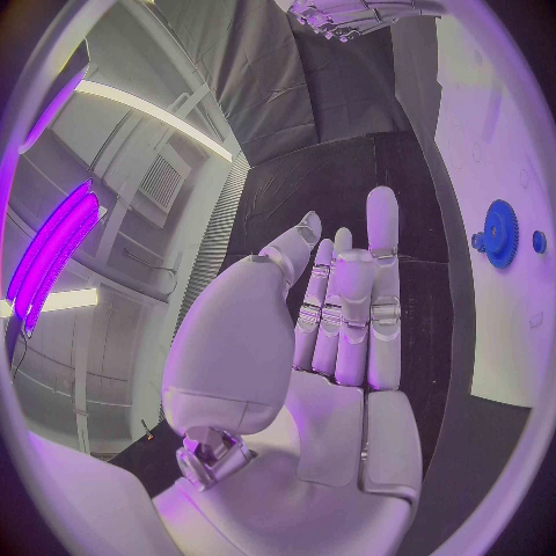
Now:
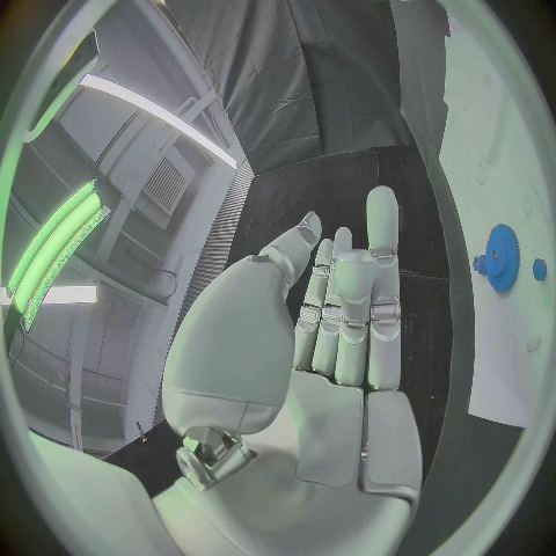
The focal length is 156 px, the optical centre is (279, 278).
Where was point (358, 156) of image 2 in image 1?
[354, 143]
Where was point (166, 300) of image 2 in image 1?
[166, 298]
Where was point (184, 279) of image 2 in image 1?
[184, 276]
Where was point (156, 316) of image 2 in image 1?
[158, 314]
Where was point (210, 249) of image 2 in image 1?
[208, 244]
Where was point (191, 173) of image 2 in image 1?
[187, 169]
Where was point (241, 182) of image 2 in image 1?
[237, 175]
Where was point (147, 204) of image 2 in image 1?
[144, 203]
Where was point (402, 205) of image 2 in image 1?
[400, 190]
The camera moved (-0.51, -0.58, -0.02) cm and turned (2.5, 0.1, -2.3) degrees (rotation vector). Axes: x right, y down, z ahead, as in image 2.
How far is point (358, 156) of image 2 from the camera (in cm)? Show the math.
Match in image 1: (354, 143)
Lens distortion: too large to triangulate
Estimated depth ~ 87.0 cm
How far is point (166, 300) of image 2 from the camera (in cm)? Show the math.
Match in image 1: (166, 298)
Lens distortion: too large to triangulate
Estimated depth ~ 130.7 cm
